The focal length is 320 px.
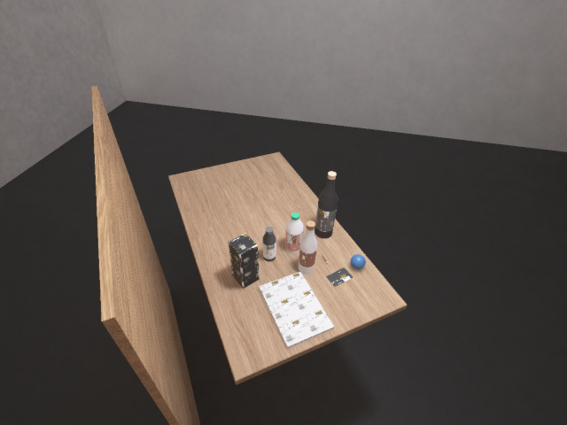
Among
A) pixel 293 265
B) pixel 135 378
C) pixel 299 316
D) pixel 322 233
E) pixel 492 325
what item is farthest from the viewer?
pixel 492 325

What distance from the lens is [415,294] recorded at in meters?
2.25

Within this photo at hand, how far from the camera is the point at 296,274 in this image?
1196mm

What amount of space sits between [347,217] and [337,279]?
5.510 feet

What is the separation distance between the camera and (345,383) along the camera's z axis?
179.4cm

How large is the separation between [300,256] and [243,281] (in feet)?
0.73

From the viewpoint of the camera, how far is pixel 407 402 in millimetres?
1731

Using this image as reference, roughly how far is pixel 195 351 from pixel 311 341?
115.4cm

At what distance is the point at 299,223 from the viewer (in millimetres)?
1207

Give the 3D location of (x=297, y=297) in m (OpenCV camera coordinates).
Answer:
(0.047, 0.295, 1.119)

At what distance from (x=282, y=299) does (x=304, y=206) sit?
1.701ft

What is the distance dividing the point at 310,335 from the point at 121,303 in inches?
23.47

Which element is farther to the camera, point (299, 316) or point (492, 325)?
point (492, 325)

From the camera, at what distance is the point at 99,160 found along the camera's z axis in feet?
2.93

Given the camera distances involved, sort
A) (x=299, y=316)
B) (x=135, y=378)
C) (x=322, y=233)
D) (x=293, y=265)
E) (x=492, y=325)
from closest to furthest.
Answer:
(x=299, y=316) → (x=293, y=265) → (x=322, y=233) → (x=135, y=378) → (x=492, y=325)

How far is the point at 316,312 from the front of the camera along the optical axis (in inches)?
42.42

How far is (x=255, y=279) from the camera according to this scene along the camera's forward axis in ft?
3.85

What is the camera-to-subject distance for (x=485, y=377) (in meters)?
1.84

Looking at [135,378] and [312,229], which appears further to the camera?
[135,378]

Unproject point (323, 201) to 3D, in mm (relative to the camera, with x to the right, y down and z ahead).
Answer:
(153, -42, 1232)

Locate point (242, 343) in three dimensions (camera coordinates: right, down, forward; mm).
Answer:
(-128, 405, 1007)

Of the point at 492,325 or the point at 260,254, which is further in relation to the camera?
the point at 492,325

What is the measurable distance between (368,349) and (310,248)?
115.5 cm
